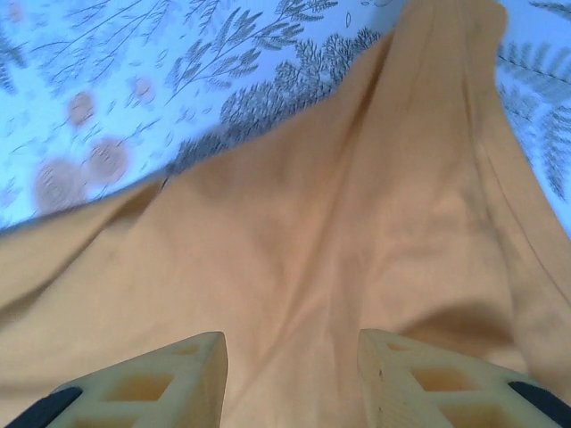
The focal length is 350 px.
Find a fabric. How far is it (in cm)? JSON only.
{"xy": [391, 209], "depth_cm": 17.9}
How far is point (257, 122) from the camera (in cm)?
19.8
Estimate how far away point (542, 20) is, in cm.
16.9
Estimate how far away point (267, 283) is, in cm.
18.9
